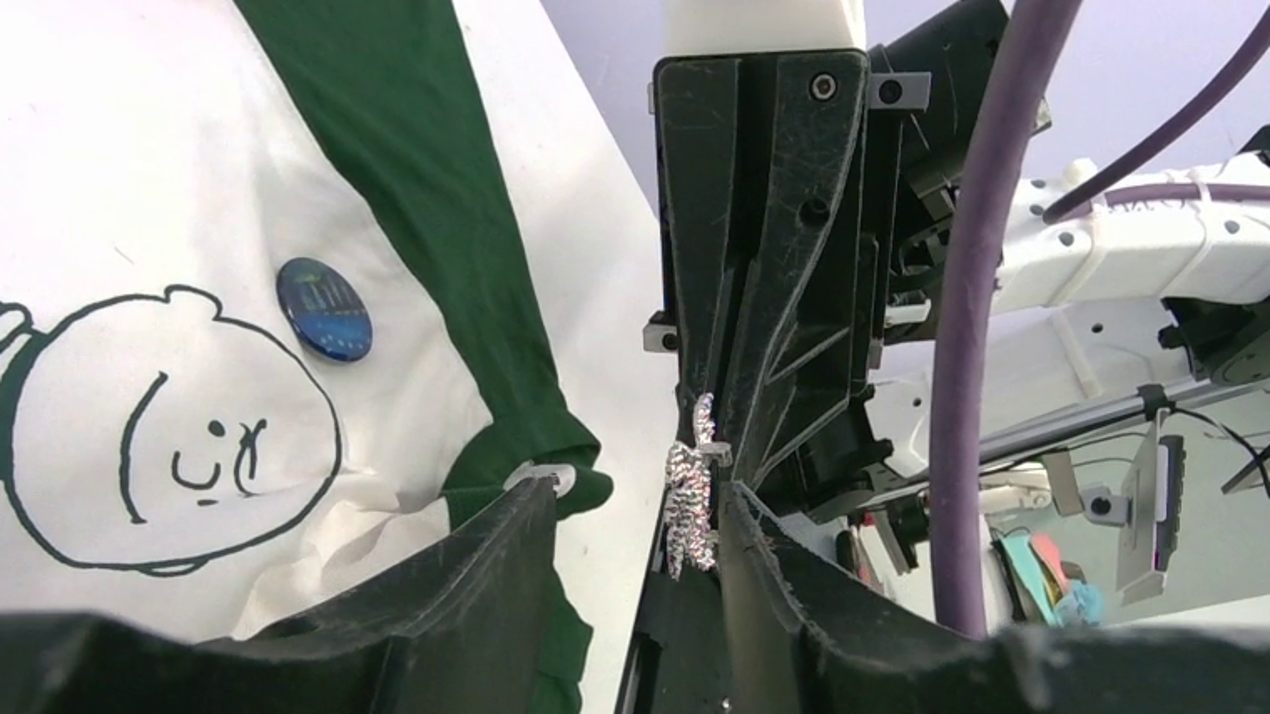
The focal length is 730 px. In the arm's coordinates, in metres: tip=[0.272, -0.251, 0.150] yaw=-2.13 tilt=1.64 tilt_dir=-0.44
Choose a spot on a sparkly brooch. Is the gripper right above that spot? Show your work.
Sparkly brooch: at (685, 495)
Where the gripper would land: (202, 649)
Gap right in the image ≈ 0.014 m
Gap up in the image ≈ 0.009 m
Image right, in the arm's axes = (cos(yaw), sin(yaw)) = (cos(-2.13), sin(-2.13)) = (-0.531, -0.848)
Image up, in the arm's axes = (-sin(yaw), cos(yaw)) = (0.848, -0.531)
Move = gap right × image right + gap up × image up = 0.014 × (-0.531, -0.848) + 0.009 × (0.848, -0.531) = (0.000, -0.017) m
New position = tip + move = (0.272, -0.251) + (0.000, -0.017) = (0.272, -0.268) m
Length of the move = √(0.000² + (-0.017)²) = 0.017 m
Lined up (within 0.02 m)? 0.017 < 0.02, so yes
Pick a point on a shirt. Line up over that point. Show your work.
Shirt: at (139, 184)
Where the gripper would land: (202, 649)
Gap right in the image ≈ -0.090 m
Gap up in the image ≈ 0.115 m
Image right, in the arm's axes = (cos(yaw), sin(yaw)) = (cos(-2.13), sin(-2.13)) = (-0.531, -0.848)
Image up, in the arm's axes = (-sin(yaw), cos(yaw)) = (0.848, -0.531)
Move = gap right × image right + gap up × image up = -0.090 × (-0.531, -0.848) + 0.115 × (0.848, -0.531) = (0.145, 0.015) m
New position = tip + move = (0.272, -0.251) + (0.145, 0.015) = (0.417, -0.236) m
Length of the move = √(0.145² + 0.015²) = 0.146 m
Already lined up (within 0.02 m)? 0.146 ≥ 0.02, so no
